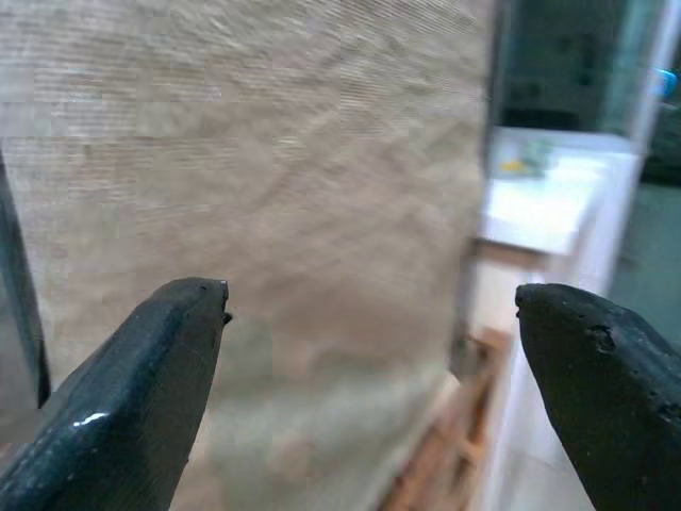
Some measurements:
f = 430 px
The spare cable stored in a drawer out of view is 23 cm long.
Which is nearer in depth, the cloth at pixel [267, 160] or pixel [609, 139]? The cloth at pixel [267, 160]
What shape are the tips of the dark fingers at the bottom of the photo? The tips are rounded and blunt.
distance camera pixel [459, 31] 28.3 centimetres
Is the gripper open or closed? The gripper is open.
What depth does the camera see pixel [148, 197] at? 12.9 centimetres
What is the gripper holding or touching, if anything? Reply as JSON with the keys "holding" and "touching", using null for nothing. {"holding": null, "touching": null}
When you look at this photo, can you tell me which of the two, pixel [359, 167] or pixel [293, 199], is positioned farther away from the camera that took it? Pixel [359, 167]
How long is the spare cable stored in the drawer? 23 cm
